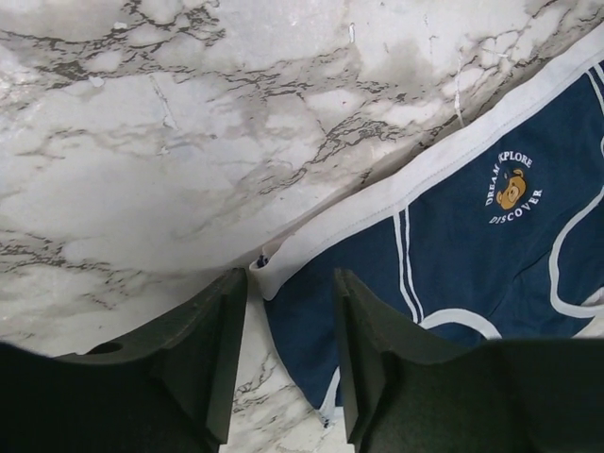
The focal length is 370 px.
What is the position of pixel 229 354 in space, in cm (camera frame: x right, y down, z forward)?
(-2.3, 3.8, 11.3)

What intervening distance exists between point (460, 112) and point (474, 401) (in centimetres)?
16.6

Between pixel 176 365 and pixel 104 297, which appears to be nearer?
pixel 176 365

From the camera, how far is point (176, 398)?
67 millimetres

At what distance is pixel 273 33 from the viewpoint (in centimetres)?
12.7

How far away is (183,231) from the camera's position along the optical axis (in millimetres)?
137

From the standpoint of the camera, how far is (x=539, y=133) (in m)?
0.191

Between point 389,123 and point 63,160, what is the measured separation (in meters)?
0.122

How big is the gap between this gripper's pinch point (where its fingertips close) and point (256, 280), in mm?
15

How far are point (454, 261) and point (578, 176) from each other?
0.305ft

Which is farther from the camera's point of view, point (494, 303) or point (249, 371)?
point (494, 303)

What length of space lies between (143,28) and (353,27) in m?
0.074

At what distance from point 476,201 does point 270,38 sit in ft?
0.408

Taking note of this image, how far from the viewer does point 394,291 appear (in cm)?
18.2

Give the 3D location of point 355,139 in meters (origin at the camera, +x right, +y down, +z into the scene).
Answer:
(0.021, -0.038, 0.154)

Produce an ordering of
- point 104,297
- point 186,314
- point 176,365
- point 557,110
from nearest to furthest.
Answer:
point 176,365
point 186,314
point 104,297
point 557,110

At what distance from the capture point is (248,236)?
5.86 inches

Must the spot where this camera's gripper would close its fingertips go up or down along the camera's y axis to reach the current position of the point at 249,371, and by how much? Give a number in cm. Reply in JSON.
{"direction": "down", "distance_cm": 4.7}

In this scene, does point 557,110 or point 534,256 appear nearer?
point 557,110

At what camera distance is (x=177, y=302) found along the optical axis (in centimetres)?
14.6

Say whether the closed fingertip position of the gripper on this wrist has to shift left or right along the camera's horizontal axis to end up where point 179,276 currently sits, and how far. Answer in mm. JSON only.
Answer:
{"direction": "left", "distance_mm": 42}

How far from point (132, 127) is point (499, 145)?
0.163 meters

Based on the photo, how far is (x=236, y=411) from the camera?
0.582ft

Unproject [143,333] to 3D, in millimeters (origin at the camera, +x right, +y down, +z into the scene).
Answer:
(-36, 23, 82)

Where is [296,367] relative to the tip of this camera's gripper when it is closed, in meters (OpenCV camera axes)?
(0.003, 0.047, 0.028)

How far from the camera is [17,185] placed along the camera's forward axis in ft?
0.364

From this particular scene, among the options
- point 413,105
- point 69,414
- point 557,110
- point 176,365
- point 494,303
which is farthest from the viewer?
point 494,303
